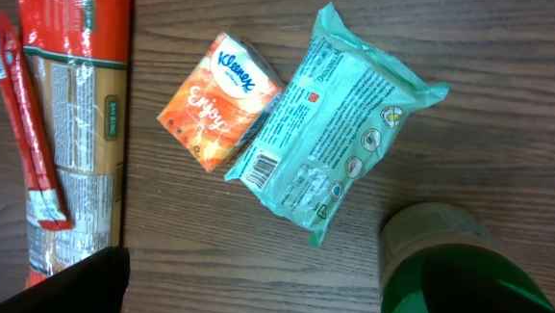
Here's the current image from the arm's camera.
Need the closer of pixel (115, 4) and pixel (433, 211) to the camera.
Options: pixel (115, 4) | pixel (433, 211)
pixel (433, 211)
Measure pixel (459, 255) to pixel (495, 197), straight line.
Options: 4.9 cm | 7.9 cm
7.9 cm
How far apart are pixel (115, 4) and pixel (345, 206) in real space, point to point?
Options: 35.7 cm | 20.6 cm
20.6 cm
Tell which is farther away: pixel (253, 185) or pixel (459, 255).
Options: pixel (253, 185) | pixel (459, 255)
pixel (253, 185)
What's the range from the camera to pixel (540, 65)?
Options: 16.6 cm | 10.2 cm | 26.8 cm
16.6 cm
